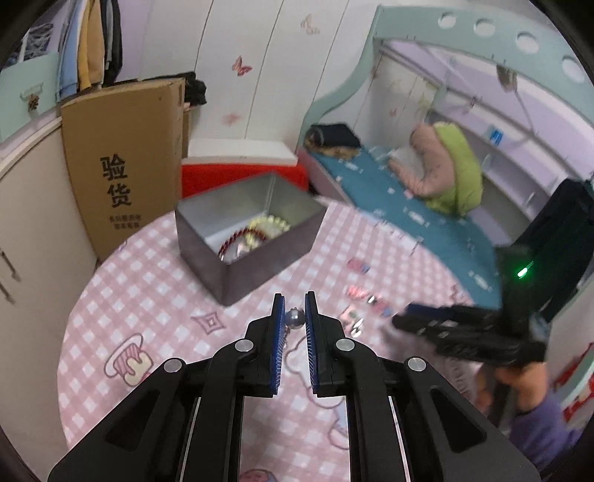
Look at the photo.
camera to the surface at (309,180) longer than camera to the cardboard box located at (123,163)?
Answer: yes
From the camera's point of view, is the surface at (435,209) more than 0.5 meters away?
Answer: yes
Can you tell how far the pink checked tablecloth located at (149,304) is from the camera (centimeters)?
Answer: 19 centimeters
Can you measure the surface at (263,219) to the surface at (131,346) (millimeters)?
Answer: 227 millimeters
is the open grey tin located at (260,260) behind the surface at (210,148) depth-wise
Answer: no
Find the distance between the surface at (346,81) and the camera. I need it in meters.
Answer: 1.25 meters
